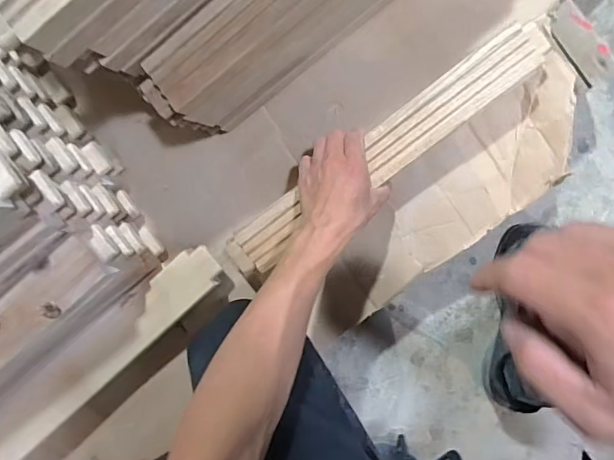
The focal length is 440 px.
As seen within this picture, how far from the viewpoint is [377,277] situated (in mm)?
550

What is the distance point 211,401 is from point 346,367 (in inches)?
14.38

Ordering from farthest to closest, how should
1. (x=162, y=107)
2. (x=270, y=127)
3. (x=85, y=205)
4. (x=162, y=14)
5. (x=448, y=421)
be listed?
1. (x=448, y=421)
2. (x=270, y=127)
3. (x=85, y=205)
4. (x=162, y=107)
5. (x=162, y=14)

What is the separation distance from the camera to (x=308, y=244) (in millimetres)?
422

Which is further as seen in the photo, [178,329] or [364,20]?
[178,329]

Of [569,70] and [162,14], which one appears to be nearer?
[162,14]

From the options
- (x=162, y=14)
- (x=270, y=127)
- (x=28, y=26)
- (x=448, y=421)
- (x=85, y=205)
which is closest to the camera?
(x=28, y=26)

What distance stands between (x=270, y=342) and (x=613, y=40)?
1.964 feet

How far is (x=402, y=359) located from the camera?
656mm

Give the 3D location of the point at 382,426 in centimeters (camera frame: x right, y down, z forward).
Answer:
(11.7, 30.1, 67.0)

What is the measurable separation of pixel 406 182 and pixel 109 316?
420 millimetres

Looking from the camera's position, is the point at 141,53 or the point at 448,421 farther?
the point at 448,421

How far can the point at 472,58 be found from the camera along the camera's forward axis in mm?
452

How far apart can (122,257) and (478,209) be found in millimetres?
414

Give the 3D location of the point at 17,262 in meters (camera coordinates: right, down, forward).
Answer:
(-0.288, 0.033, 0.473)

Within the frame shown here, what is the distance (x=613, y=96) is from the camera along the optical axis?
0.568m

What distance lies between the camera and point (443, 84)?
460 mm

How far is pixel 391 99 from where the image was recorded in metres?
0.521

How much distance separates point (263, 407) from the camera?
1.136 ft

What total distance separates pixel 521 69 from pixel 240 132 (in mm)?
332

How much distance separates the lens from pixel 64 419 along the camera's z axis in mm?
598

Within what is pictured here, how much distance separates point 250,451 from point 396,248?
11.51 inches

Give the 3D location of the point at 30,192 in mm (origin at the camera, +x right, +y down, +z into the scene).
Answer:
(-243, -33, 417)
